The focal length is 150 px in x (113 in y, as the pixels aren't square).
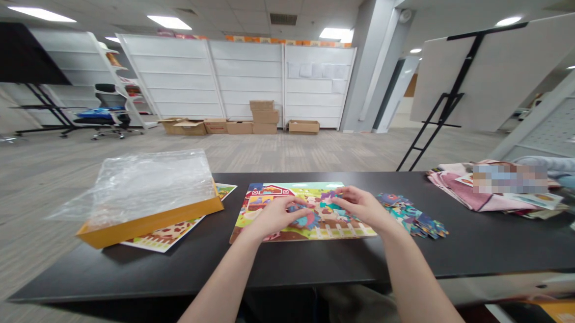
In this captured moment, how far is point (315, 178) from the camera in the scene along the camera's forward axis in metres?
1.635

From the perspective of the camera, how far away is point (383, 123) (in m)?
2.886

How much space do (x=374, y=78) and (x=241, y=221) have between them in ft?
10.404

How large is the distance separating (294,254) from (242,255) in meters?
0.114

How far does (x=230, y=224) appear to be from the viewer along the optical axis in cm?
36.2

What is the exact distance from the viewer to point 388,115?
2823mm

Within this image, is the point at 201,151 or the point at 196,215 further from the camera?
the point at 201,151

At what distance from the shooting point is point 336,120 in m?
2.999

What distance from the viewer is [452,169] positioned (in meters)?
0.523

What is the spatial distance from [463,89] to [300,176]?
1.431 metres

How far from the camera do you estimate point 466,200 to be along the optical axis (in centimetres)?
42.2

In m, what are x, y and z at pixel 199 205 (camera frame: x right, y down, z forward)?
(-0.208, 0.139, 0.378)

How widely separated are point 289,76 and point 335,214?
2.871 meters

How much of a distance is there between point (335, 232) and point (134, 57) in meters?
3.444

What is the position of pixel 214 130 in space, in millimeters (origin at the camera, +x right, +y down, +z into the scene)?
(-1346, -755, 2896)

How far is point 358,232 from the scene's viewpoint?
332mm

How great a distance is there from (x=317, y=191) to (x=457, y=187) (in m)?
0.464

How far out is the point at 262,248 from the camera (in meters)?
0.313

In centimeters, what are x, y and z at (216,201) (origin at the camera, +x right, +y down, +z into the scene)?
(-17.2, 12.7, 38.5)
